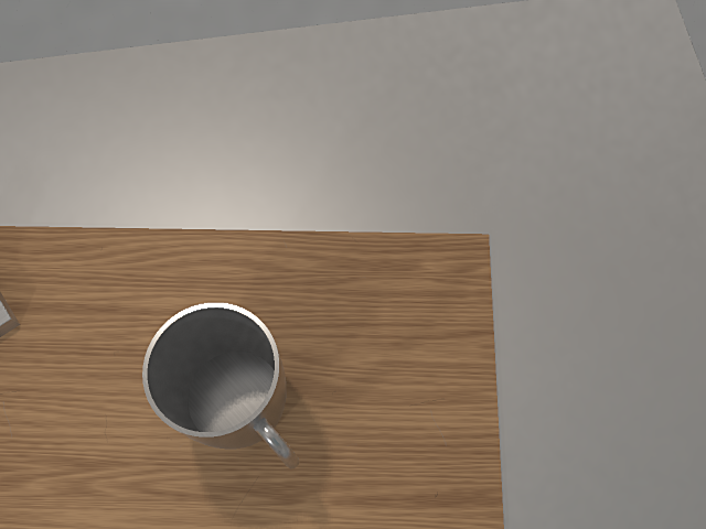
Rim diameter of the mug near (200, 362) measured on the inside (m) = 0.082
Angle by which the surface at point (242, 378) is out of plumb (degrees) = 90
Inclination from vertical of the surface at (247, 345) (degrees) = 6
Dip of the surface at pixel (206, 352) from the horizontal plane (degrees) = 84
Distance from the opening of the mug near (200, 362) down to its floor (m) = 0.100
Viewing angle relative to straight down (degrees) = 21
